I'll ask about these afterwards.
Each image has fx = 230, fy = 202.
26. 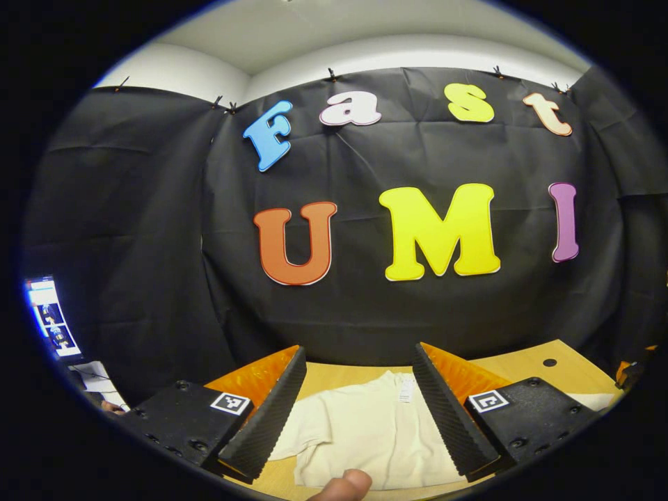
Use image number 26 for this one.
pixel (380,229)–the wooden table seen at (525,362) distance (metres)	0.675
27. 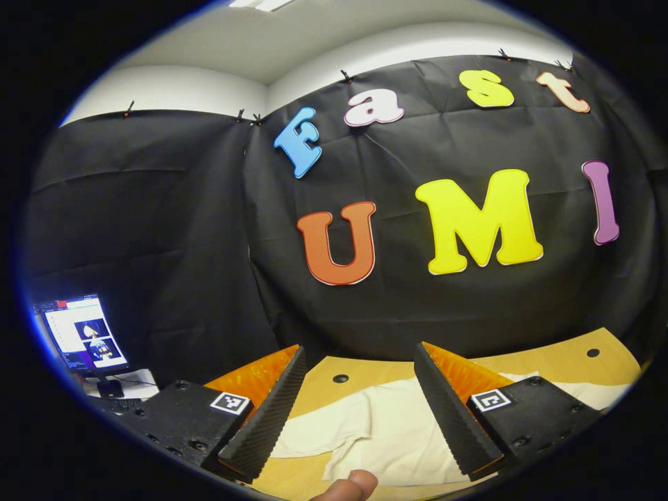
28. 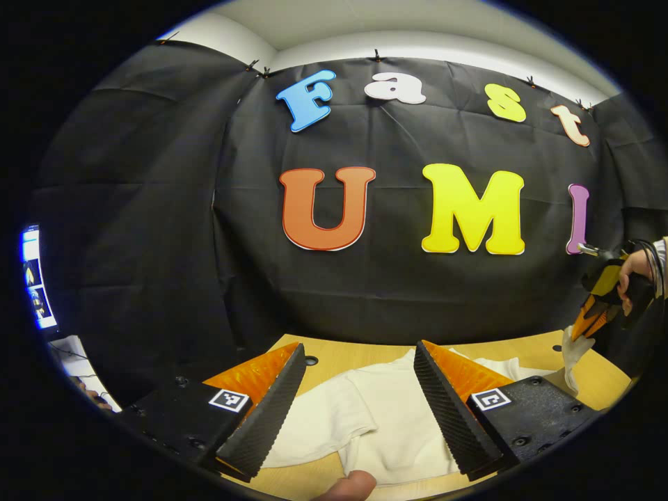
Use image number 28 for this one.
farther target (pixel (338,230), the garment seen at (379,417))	pixel (338,230)
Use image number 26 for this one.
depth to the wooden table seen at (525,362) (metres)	0.409
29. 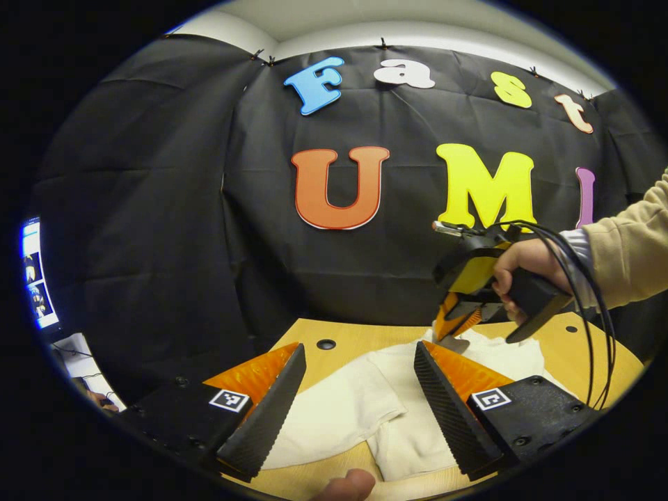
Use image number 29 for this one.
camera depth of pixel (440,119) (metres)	0.524
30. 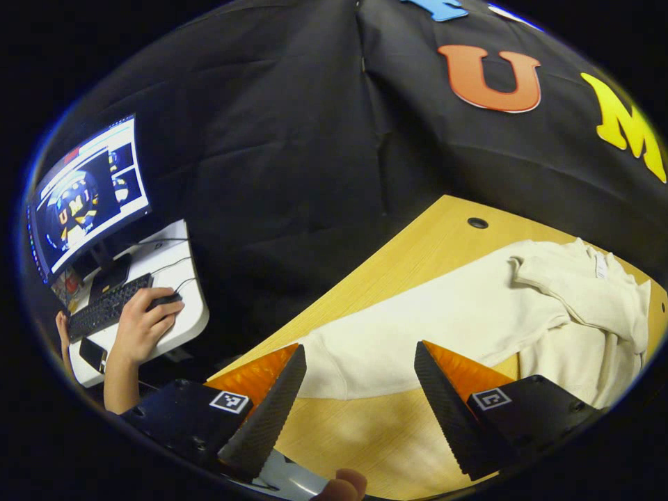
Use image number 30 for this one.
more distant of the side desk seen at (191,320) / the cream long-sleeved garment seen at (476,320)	side desk
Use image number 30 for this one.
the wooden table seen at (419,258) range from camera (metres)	0.379
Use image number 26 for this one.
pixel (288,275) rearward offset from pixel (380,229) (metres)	0.100
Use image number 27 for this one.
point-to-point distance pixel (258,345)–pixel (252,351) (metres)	0.042
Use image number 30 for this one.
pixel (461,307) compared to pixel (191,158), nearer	pixel (461,307)
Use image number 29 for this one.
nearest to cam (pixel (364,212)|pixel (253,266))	pixel (364,212)
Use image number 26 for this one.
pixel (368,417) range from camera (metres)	0.381
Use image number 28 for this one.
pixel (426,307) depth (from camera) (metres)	0.586
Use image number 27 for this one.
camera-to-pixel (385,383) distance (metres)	0.537
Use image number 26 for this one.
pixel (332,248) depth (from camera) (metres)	0.666
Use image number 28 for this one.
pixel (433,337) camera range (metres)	0.595
